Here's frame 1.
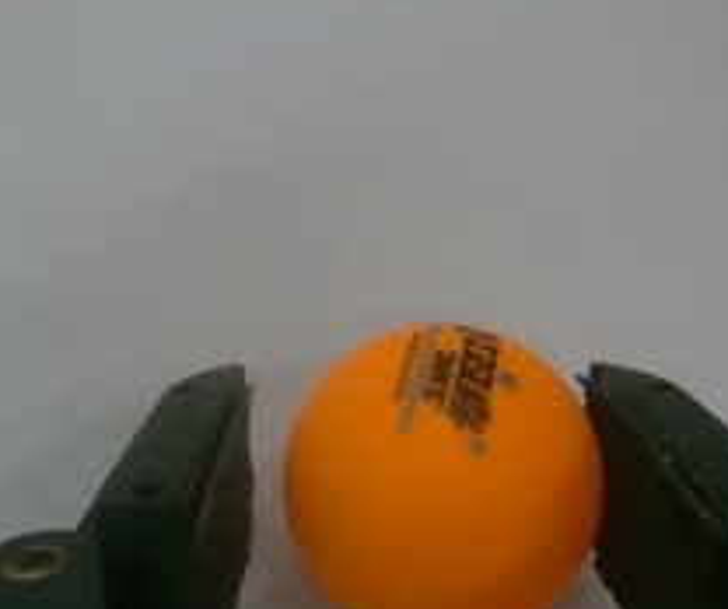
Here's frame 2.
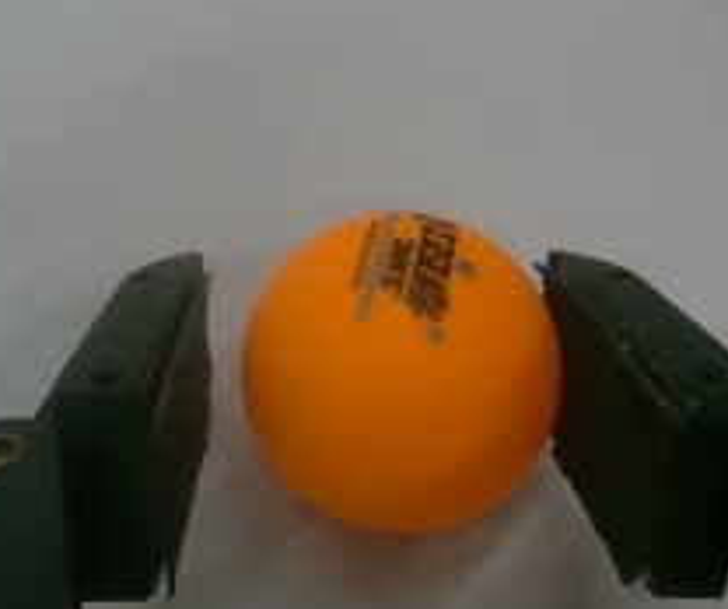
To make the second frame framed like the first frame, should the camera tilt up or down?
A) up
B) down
A)
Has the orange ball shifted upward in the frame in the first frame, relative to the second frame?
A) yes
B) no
B)
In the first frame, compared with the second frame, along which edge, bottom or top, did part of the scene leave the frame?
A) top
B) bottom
B)
